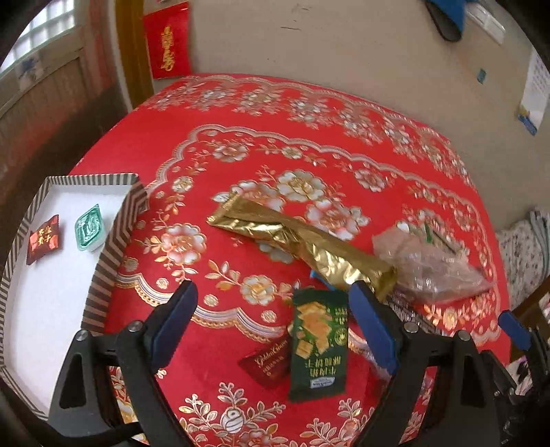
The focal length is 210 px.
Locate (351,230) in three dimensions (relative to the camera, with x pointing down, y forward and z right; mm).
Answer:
(4, 224, 88)

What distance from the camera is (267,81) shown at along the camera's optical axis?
44.6cm

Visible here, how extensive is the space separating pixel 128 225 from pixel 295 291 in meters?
0.18

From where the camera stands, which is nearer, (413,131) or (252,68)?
(413,131)

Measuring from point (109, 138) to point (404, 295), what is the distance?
51.3 cm

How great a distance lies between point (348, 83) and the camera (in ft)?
1.46

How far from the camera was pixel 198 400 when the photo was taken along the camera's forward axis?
0.12 meters

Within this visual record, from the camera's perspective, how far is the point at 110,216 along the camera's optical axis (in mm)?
199

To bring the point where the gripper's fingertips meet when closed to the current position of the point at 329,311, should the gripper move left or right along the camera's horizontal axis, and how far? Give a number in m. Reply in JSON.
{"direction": "right", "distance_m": 0.046}

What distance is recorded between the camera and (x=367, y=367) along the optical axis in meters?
0.15

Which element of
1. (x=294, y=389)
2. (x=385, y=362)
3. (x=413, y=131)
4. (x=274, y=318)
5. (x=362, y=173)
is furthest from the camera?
(x=413, y=131)

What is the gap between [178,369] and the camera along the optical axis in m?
0.13

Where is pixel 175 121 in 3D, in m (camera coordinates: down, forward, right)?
(-0.189, 0.317, -0.174)

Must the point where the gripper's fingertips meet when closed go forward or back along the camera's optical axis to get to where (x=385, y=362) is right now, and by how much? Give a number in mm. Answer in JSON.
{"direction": "back", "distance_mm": 70}

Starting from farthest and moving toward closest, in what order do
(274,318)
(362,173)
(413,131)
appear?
(413,131), (362,173), (274,318)

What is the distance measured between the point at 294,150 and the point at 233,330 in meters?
0.24

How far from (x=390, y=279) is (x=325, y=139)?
0.26 meters

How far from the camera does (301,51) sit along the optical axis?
40.1cm

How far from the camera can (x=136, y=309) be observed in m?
0.15

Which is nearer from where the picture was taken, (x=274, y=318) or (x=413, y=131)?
(x=274, y=318)

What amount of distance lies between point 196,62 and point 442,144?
73.9cm

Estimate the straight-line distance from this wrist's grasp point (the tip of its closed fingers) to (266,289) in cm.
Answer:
5.5

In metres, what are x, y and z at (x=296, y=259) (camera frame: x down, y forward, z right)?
(0.030, 0.200, 0.023)

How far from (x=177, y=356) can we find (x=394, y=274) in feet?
0.60

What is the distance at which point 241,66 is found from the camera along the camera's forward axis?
46.2 centimetres

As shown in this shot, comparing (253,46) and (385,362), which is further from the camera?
(253,46)

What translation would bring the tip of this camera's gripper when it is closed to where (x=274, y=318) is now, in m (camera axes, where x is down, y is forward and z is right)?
(0.043, 0.038, 0.002)
